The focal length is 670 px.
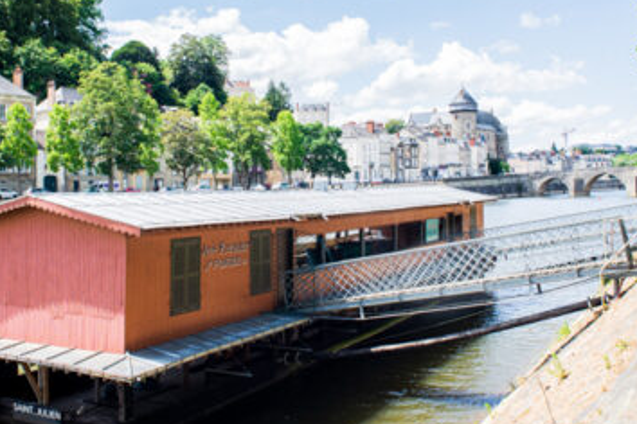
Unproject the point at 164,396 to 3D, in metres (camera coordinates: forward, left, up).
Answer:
(15.20, 3.48, -4.13)

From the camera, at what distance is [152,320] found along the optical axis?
14.2m

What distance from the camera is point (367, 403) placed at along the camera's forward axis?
17110 mm

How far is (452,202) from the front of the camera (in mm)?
27701

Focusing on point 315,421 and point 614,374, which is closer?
point 614,374

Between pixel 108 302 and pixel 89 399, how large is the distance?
291cm

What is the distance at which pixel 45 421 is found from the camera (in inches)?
567

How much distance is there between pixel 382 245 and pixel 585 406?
631 inches

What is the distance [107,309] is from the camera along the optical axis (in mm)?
13764

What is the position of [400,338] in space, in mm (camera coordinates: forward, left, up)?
(22584, -2692, -4173)

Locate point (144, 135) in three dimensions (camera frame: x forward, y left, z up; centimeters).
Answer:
(6115, 1623, 715)

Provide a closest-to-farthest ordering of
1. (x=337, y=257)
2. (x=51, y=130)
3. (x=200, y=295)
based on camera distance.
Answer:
(x=200, y=295) → (x=337, y=257) → (x=51, y=130)

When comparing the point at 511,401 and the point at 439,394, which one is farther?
the point at 439,394

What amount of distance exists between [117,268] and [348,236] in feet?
39.8

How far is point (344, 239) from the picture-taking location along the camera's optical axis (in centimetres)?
2429

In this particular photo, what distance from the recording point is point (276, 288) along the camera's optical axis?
18314 mm

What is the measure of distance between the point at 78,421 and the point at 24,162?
179 ft

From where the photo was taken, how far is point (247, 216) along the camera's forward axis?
1703 centimetres

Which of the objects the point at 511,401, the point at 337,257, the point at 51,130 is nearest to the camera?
the point at 511,401

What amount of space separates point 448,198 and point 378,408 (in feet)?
43.4

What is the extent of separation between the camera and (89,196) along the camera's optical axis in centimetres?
1596

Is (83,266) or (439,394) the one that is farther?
(439,394)

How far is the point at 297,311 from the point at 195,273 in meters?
3.62
